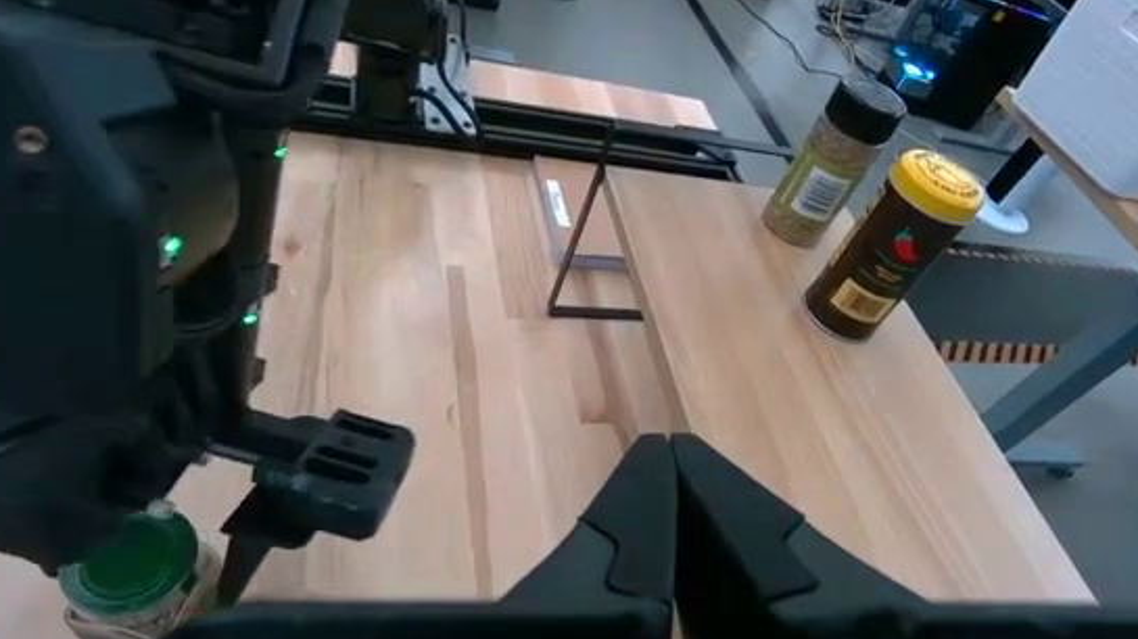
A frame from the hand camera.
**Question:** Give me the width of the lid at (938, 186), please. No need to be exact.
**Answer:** 49 mm

